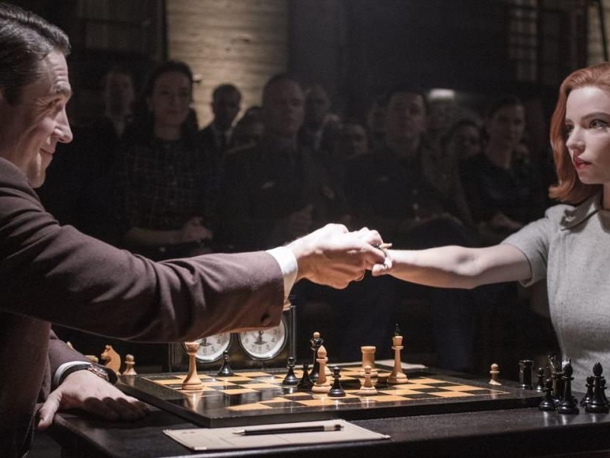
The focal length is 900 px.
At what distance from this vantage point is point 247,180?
5089mm

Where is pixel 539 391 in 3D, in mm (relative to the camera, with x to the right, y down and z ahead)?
(568, 393, 2169)

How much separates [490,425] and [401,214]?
3681mm

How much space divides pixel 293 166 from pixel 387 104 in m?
0.80

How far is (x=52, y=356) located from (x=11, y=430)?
0.49 m

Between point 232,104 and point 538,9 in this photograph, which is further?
point 538,9

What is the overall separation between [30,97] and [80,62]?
3179mm

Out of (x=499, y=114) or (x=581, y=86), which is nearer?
(x=581, y=86)

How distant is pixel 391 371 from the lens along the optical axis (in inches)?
98.7

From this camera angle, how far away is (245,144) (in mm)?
5167

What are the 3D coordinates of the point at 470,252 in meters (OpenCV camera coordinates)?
(0.50, 0.07, 2.70)

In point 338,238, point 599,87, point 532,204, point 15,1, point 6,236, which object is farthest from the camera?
point 532,204

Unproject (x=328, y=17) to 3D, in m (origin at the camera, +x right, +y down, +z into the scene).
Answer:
(0.15, -1.31, 5.54)

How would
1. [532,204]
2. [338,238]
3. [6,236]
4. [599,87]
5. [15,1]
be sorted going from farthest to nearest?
[532,204] > [15,1] > [599,87] > [338,238] > [6,236]

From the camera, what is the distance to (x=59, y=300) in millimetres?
1597

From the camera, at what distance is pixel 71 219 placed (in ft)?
15.5

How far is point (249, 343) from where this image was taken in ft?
8.92

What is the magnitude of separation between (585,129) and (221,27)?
10.4ft

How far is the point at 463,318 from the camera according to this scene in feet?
17.4

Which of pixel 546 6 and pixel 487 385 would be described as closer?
pixel 487 385

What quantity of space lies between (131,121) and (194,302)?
3.30m

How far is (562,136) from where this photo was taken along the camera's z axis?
273 centimetres

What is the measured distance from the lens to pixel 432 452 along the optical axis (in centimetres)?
169
